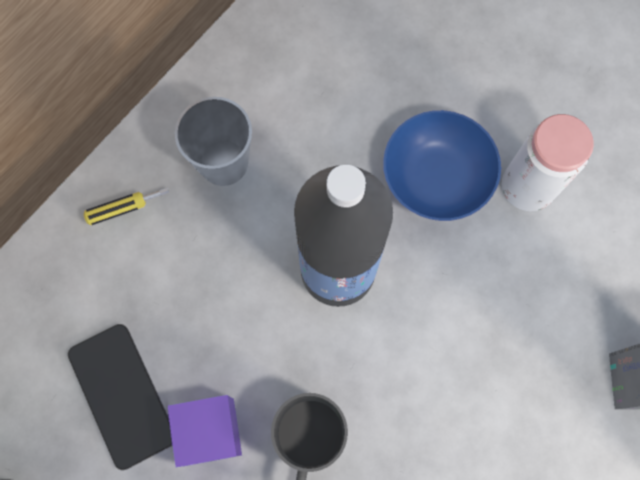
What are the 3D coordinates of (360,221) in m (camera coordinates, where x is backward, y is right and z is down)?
(-0.646, 0.034, -0.015)

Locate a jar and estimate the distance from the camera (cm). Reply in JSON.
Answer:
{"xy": [547, 162], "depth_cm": 79.2}

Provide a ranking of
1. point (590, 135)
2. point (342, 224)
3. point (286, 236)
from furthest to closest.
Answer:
1. point (286, 236)
2. point (590, 135)
3. point (342, 224)

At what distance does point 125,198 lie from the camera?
0.92m

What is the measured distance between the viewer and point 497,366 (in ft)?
2.90

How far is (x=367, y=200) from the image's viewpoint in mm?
641

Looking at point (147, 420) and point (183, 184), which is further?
point (183, 184)

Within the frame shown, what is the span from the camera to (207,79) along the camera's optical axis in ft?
3.20

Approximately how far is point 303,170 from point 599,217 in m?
0.36

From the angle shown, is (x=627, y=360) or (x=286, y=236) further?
(x=286, y=236)

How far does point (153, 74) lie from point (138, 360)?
45.8cm

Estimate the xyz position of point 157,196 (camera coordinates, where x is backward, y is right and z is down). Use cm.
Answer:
(-92.5, -19.3, -5.2)

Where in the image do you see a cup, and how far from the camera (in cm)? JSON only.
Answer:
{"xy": [215, 139], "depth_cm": 94.3}

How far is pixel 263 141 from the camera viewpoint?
3.130 feet

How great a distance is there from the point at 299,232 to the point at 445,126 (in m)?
0.33

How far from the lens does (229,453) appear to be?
0.80 meters

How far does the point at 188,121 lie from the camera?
876 mm

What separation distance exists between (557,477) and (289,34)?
2.029 ft

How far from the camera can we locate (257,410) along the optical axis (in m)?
0.87
